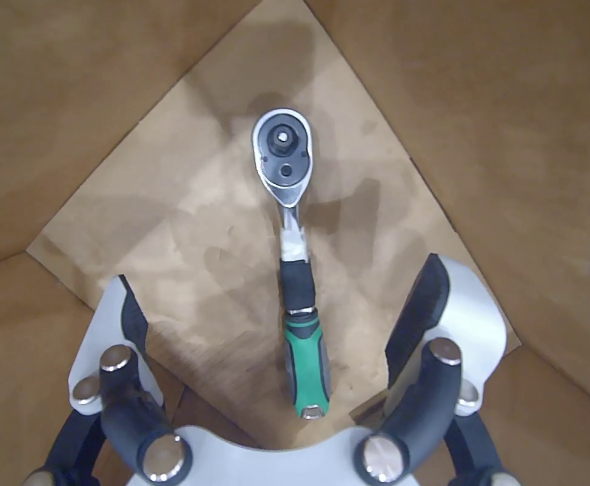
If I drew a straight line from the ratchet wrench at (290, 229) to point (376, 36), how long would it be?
about 10.4 cm
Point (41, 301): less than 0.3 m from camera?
yes
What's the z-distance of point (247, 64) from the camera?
about 15.7 cm
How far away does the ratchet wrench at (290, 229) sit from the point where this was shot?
about 17.6 cm
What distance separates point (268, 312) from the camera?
about 20.4 cm
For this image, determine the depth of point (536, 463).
about 16.1 cm
